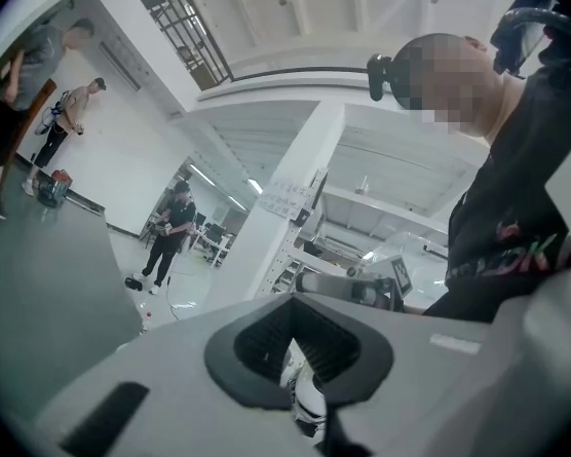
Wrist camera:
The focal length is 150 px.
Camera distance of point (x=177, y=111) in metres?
2.43

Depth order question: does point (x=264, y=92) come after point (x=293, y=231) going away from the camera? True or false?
true

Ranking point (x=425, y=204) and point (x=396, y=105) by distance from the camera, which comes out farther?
point (x=425, y=204)

